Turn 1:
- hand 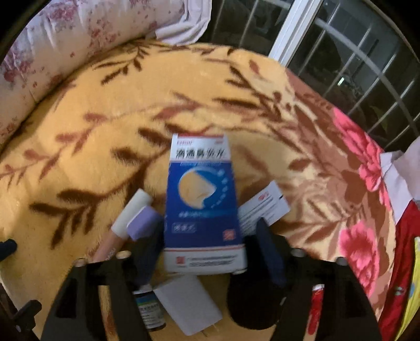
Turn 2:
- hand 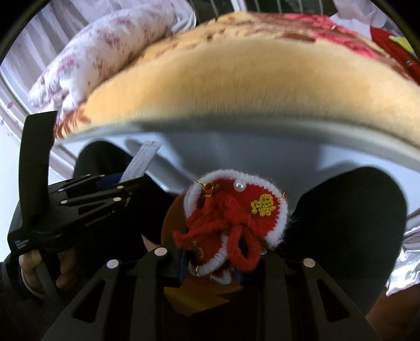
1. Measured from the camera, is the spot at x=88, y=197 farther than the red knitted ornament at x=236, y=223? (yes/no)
yes
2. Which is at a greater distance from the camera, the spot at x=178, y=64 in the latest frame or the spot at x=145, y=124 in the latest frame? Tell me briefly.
The spot at x=145, y=124 in the latest frame.
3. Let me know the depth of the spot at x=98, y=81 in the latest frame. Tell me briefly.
About 11.6 inches from the camera.
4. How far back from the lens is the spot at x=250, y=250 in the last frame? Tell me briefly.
Estimated at 3.0 inches.
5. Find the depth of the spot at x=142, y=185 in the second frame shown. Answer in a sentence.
It's about 6.9 inches away.
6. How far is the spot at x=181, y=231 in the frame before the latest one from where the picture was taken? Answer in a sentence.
I'd estimate 3.9 inches.
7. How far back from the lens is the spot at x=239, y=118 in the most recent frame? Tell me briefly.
6.4 inches or so.
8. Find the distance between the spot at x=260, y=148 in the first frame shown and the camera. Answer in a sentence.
The spot at x=260, y=148 in the first frame shown sits about 7.6 inches away.
